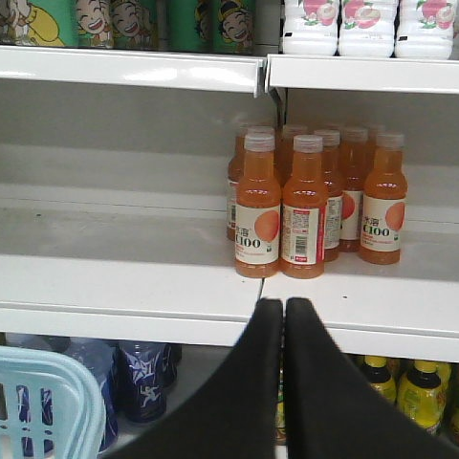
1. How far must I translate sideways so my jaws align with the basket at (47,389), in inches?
Left by 6.5 in.
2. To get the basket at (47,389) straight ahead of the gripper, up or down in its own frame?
Down.
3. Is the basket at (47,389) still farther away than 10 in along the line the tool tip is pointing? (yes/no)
No.
